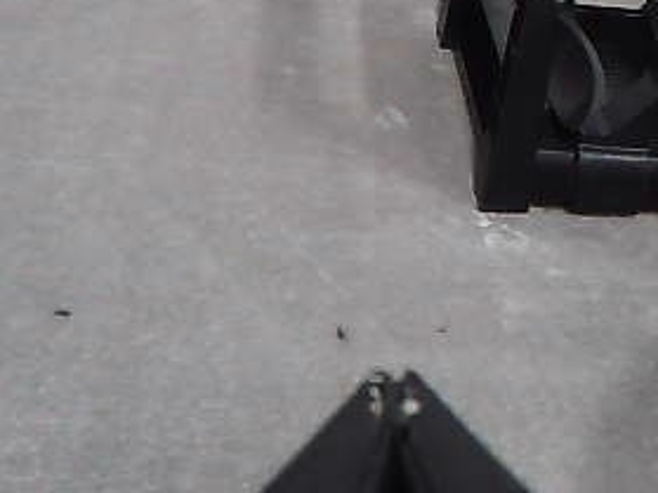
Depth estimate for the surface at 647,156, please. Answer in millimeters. 333 millimeters
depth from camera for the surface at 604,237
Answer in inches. 13.1 inches
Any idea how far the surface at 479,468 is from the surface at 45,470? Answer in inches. 6.4 inches
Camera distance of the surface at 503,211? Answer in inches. 13.2 inches
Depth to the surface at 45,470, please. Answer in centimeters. 24.4 centimeters
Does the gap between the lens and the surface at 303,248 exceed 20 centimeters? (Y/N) Y
